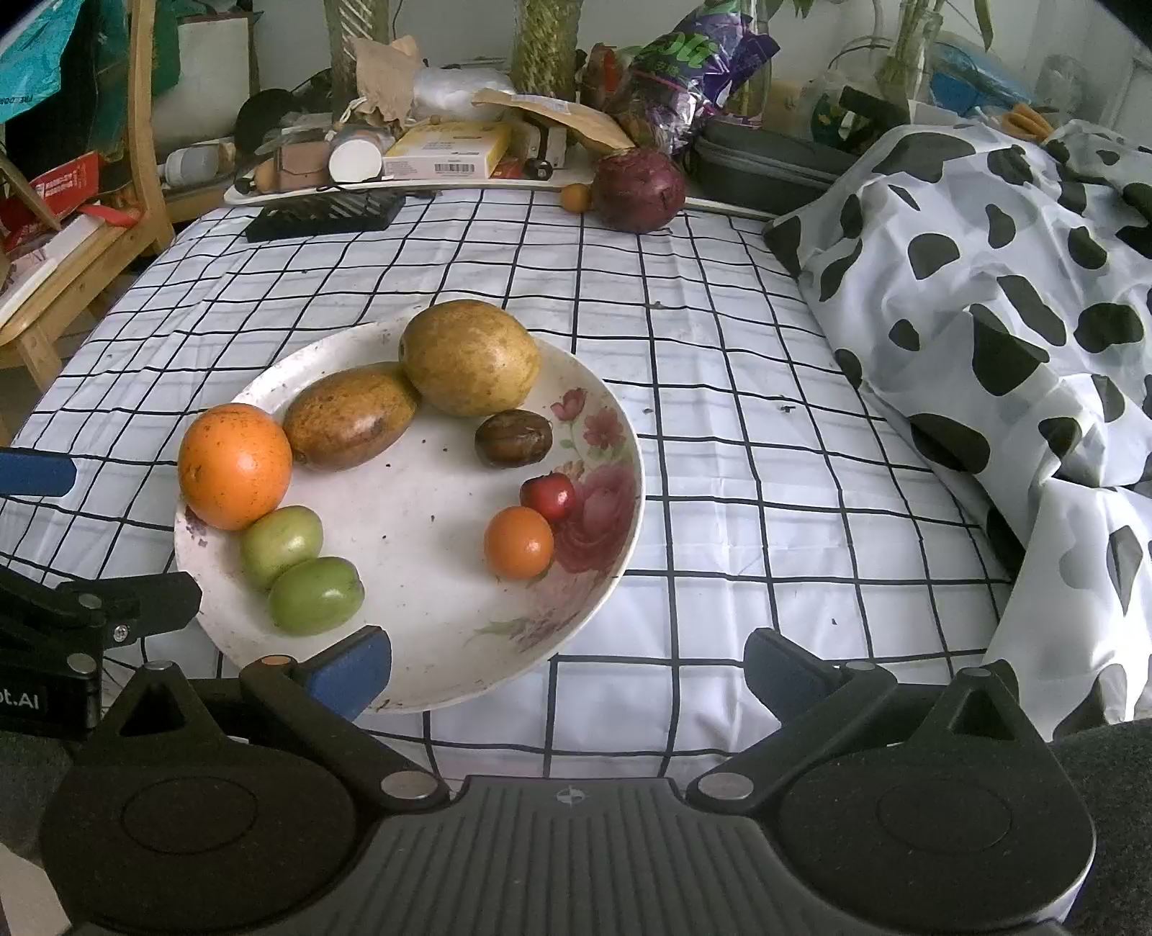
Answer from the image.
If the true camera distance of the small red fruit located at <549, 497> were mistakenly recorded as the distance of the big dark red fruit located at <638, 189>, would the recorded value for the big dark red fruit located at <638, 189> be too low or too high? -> Too low.
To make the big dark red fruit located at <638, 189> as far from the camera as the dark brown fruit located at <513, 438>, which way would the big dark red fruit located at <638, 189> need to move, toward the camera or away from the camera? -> Toward the camera.
